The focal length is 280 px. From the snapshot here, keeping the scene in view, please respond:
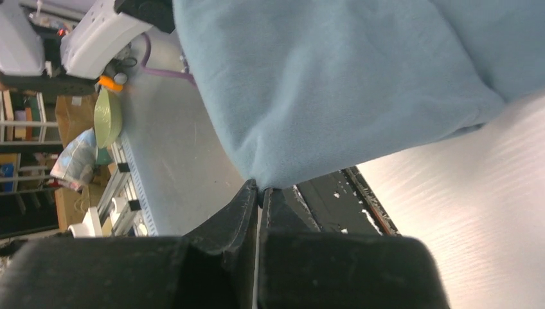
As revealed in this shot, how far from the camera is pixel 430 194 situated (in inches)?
9.38

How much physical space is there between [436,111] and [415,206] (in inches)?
4.06

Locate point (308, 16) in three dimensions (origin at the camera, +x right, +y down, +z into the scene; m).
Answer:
(0.030, -0.104, 0.210)

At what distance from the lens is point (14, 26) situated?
35.6 centimetres

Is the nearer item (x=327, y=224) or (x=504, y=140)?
(x=504, y=140)

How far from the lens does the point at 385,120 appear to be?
174mm

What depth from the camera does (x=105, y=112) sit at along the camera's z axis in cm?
77.3

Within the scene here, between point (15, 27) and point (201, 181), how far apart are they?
32.8 cm

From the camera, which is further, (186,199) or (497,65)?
(186,199)

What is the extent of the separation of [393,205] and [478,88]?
0.12 m

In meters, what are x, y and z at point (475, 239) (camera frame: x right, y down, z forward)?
(0.164, 0.069, 0.217)

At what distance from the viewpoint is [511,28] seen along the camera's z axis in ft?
0.65

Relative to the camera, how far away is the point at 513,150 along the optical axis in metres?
0.20

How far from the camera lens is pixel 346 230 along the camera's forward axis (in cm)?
29.7

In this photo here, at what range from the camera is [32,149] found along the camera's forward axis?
375.8 cm

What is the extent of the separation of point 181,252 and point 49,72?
0.55 metres

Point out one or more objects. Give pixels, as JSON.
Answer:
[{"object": "teal cloth", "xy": [334, 77]}]

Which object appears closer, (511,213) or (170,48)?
(511,213)
